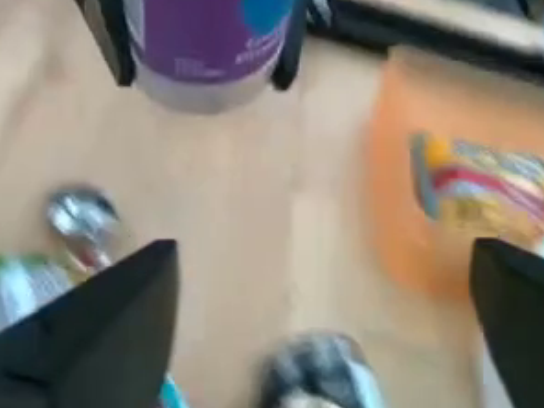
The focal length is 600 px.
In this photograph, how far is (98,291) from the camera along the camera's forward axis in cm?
8.2

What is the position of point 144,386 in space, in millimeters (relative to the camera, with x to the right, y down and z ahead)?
(-19, 27, 89)

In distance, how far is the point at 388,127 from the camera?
418mm

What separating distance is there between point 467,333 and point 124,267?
329 mm

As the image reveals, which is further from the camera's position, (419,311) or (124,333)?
(419,311)

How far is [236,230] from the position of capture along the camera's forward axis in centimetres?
37.8

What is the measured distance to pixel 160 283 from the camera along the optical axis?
0.308 ft

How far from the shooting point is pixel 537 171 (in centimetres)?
43.8

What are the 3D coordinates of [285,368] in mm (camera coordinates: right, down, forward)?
(6, 72, 269)

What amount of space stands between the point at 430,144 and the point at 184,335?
0.240 m

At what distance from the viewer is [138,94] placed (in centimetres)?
43.5

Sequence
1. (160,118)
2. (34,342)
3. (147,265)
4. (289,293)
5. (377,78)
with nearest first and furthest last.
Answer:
(34,342) → (147,265) → (289,293) → (160,118) → (377,78)

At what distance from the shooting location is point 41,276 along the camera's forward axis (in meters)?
0.279

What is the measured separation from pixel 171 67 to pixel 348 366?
17.5 centimetres

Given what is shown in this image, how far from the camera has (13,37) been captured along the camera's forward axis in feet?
1.430

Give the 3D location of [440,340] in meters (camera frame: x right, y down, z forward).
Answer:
(0.102, 0.082, 0.369)

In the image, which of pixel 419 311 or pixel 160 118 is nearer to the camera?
pixel 419 311

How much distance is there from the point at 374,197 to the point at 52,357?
1.234ft

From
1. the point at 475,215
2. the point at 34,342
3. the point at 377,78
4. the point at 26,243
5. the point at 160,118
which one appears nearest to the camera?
the point at 34,342

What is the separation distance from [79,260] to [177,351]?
69mm

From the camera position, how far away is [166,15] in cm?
12.5

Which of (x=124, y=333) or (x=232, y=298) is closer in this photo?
(x=124, y=333)

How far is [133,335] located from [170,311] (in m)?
0.019
